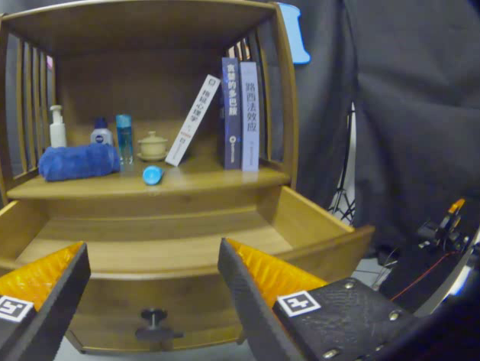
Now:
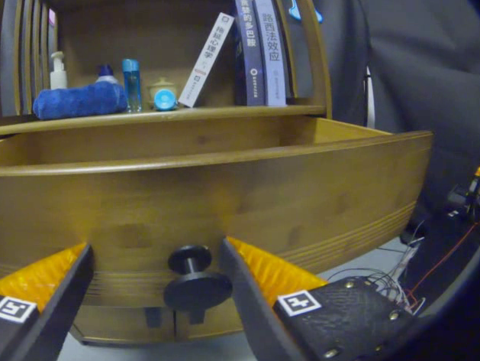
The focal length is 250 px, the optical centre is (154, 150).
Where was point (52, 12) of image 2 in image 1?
[49, 58]
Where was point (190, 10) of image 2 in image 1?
[181, 59]
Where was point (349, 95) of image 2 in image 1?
[329, 138]
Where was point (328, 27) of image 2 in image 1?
[314, 67]
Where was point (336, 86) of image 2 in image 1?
[316, 131]
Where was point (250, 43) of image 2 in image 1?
[232, 111]
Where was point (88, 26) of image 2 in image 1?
[84, 74]
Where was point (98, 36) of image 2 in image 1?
[94, 85]
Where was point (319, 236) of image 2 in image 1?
hidden
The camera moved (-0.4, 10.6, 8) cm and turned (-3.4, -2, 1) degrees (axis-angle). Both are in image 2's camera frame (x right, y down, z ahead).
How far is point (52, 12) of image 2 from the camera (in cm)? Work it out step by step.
Same point in image 1: (49, 58)
Lens distortion: too large to triangulate
Depth: about 55.9 cm
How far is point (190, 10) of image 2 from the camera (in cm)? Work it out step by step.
Same point in image 1: (181, 59)
Lens distortion: too large to triangulate
Depth: about 61.4 cm
